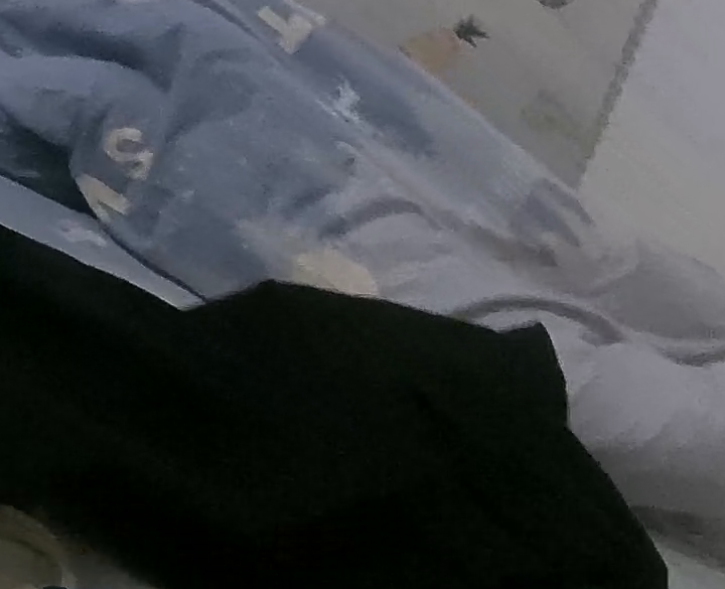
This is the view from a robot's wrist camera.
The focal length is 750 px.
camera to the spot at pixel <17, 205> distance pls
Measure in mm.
599
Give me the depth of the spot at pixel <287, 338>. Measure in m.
0.433
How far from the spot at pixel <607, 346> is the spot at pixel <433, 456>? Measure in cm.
35.1
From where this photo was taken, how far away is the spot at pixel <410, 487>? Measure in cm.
34.9
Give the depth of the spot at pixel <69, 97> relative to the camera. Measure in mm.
642
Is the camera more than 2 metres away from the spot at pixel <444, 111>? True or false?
False
